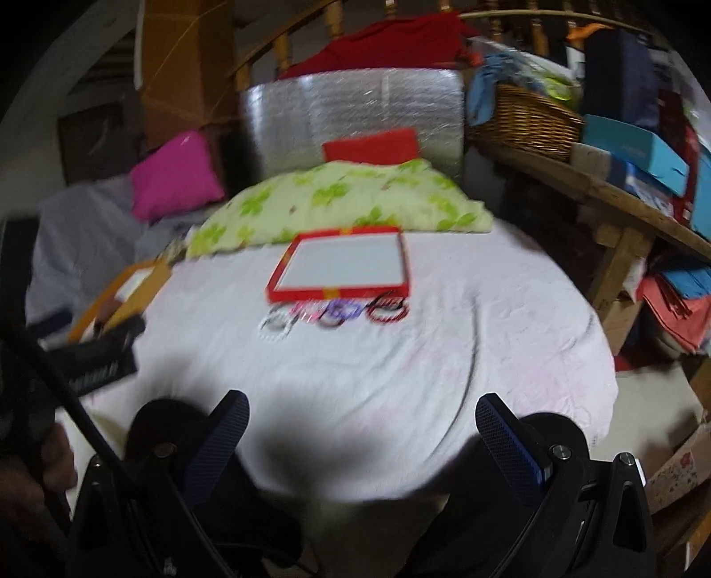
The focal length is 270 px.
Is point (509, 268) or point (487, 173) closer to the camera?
point (509, 268)

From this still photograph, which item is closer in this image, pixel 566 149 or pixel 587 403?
pixel 587 403

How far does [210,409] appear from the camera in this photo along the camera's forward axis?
0.345 metres

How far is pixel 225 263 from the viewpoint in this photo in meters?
0.682

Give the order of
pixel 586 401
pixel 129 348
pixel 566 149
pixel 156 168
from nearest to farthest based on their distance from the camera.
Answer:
pixel 129 348 → pixel 586 401 → pixel 566 149 → pixel 156 168

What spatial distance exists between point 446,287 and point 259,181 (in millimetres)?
1155

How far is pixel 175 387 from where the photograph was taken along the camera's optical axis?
1.223 ft

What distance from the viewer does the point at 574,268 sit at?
74.0cm

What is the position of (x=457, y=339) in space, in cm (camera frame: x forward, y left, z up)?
(40.6, -15.2, -4.0)

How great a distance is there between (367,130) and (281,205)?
0.651m

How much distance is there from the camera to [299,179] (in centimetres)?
77.5

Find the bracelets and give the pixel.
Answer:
[338, 314]

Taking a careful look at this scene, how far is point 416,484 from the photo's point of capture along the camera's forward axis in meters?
0.280

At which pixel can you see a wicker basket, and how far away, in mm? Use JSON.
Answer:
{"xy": [525, 120], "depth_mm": 566}

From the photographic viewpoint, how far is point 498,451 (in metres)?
0.083

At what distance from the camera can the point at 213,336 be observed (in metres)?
0.455

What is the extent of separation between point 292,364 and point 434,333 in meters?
0.225

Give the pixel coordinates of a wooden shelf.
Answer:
(622,196)

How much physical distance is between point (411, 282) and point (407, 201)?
0.279 meters

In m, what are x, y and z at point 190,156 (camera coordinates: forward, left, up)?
(0.803, 0.679, 0.628)
